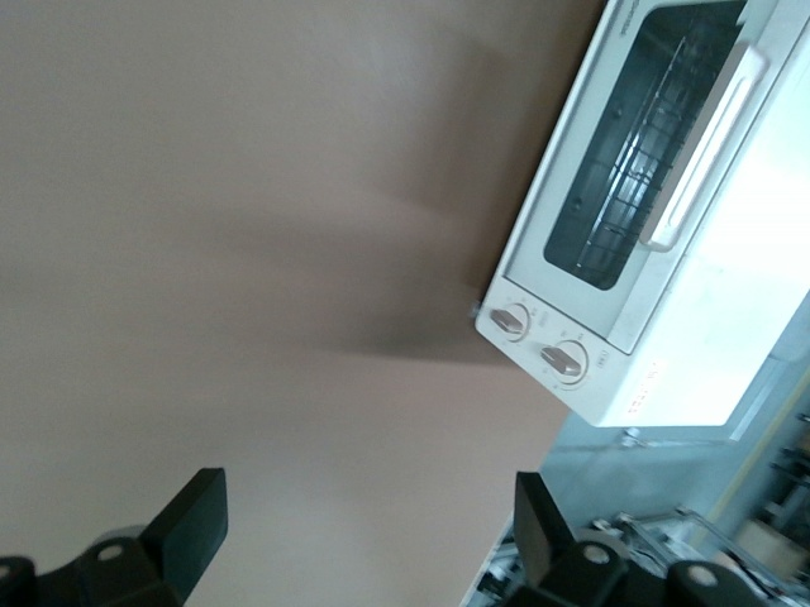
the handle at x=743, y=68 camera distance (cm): 30.4
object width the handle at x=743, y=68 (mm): 22
